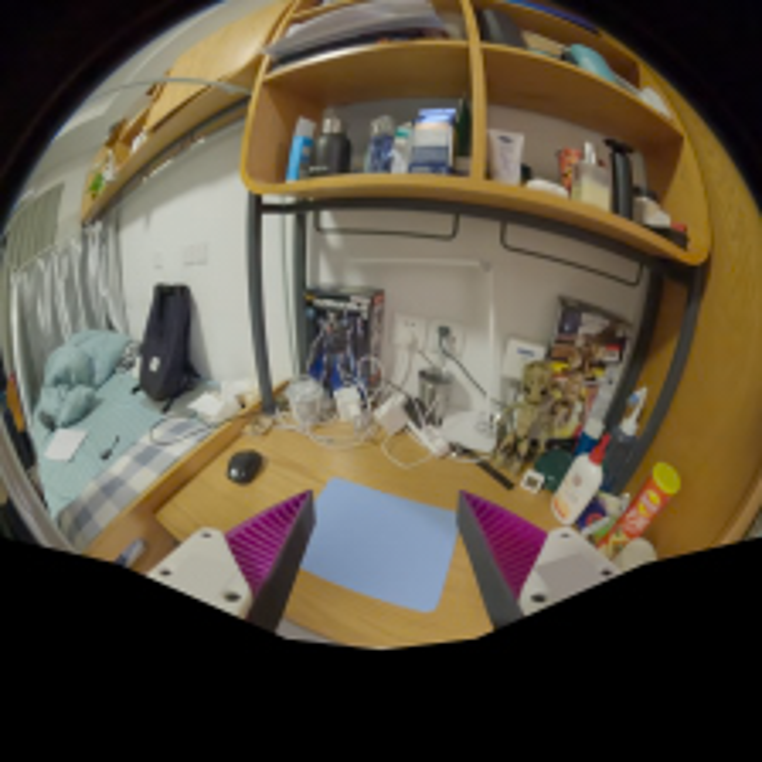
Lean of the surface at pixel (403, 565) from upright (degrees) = 89
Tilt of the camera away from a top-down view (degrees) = 61
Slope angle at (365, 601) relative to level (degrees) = 0
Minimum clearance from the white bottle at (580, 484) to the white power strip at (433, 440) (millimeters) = 252
